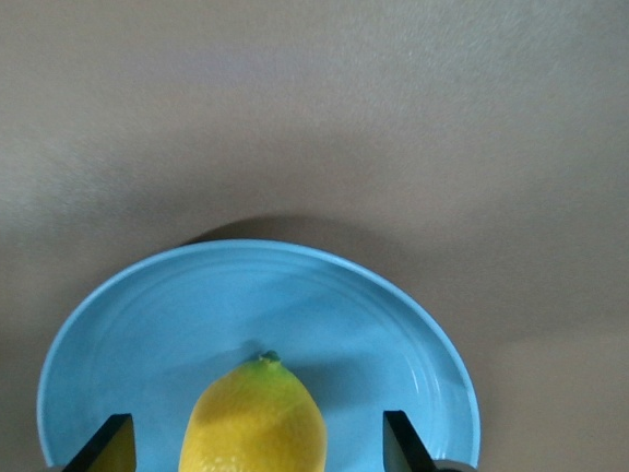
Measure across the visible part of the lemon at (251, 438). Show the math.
Real span ≈ 5.8 cm
Edge pixels: (185, 438), (325, 438)
Span in the image = 325 - 185 = 140 px
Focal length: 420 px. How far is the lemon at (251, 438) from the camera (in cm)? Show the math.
Depth = focal length · real span / span in the image = 420 · 5.8 / 140 = 17.4 cm
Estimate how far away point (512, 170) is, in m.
0.175
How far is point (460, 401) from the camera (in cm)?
18.2
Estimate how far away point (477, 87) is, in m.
0.167
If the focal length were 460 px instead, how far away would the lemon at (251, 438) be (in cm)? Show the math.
Depth = focal length · real span / span in the image = 460 · 5.8 / 140 = 19.1 cm
